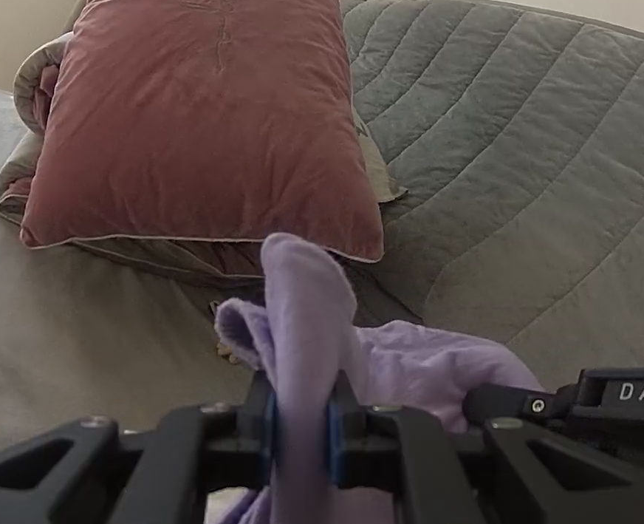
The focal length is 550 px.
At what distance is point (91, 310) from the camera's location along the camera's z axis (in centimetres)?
60.1

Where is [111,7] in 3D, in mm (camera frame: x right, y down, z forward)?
(-259, -316, 598)

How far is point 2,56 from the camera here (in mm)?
1862

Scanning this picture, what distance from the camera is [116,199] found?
54.6cm

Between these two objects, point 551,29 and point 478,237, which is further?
point 551,29

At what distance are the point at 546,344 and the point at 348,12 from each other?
1.043m

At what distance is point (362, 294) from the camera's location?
774mm

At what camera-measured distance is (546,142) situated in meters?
0.686

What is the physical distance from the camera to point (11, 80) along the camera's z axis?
1911mm

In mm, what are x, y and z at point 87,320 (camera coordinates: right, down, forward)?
(-262, 66, 579)

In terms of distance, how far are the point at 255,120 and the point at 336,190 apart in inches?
4.31

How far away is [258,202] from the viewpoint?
21.67 inches

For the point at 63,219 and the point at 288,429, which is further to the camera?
the point at 63,219

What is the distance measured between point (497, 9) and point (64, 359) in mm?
884

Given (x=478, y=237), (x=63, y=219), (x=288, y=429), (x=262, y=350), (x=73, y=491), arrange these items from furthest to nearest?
(x=478, y=237) > (x=63, y=219) > (x=262, y=350) > (x=288, y=429) > (x=73, y=491)

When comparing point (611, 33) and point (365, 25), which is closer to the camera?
point (611, 33)

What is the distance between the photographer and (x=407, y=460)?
3.28 inches

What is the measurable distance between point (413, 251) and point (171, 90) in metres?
0.362

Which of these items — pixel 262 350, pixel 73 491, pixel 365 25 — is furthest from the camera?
pixel 365 25

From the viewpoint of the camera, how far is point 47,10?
1.864 meters

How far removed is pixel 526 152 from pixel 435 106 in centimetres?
24.0

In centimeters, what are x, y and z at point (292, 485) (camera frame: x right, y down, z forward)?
(-0.6, 5.0, 11.7)

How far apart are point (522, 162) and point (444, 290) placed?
21.4 cm
